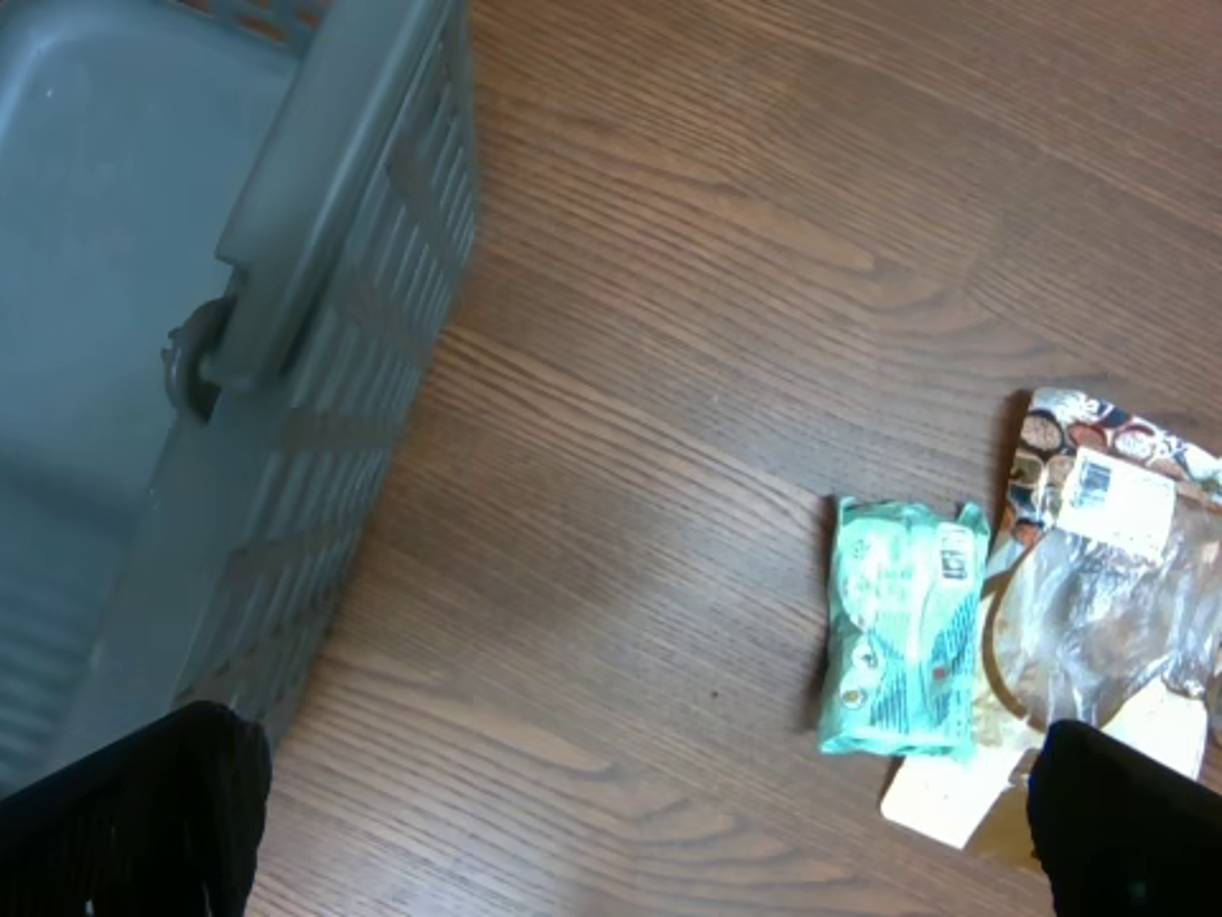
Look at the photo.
How far away does the grey basket sit from the point where this was shot in cm? -> approximately 38.1 centimetres
Not the length, the width: how wide is the teal packet in cm? -> approximately 7.1 centimetres
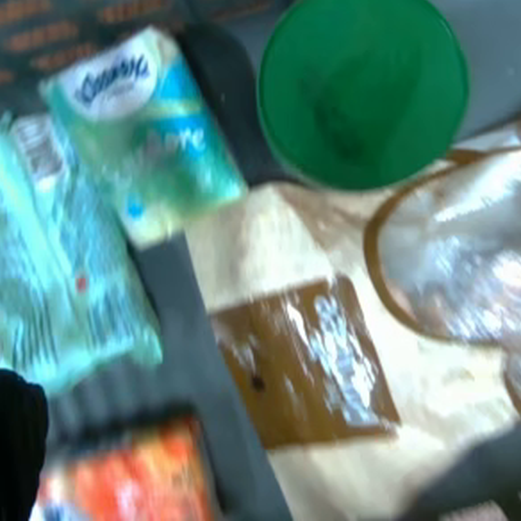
How far away does the paler green wrapper at pixel x=15, y=216 sit from the point where this was shot in cm? -> approximately 23.5 centimetres
Not the length, the width: how wide is the packet at pixel x=131, y=111 in cm? -> approximately 5.3 centimetres
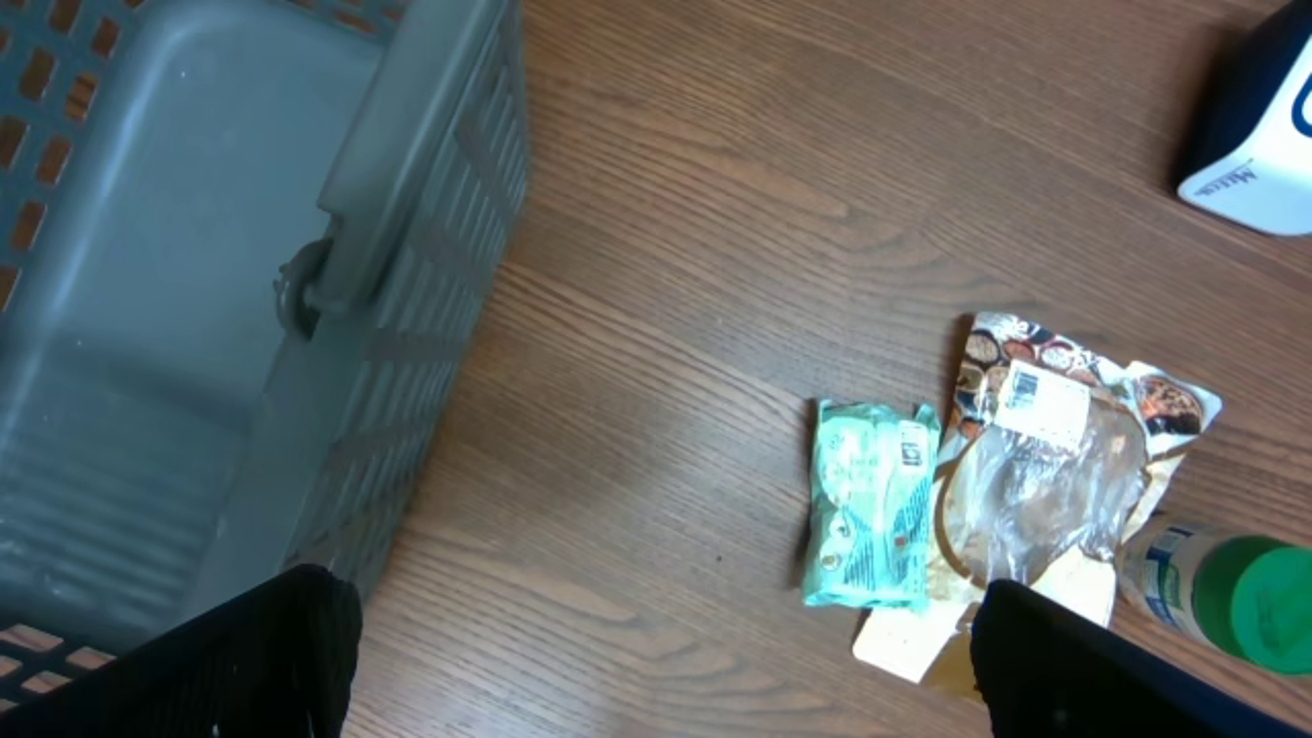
How far away does the grey basket sit from the point where this was shot in cm? -> approximately 38.2 centimetres
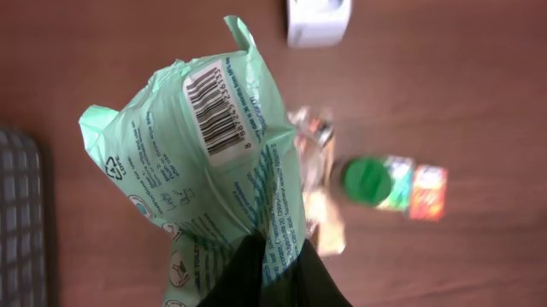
How far away does the green packet at pixel x=192, y=149 sit from the point where this was shot in cm? -> approximately 9.3 centimetres
